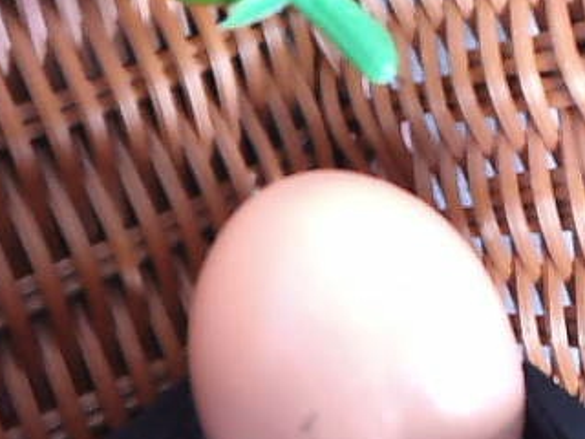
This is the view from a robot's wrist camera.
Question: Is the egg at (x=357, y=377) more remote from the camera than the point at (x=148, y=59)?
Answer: no

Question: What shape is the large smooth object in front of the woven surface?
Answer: Rounded oval

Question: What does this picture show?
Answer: A smooth, light brown egg is seen up close against a brown woven wicker surface, with part of a bright green object at the top.

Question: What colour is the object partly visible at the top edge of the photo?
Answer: It is bright green.

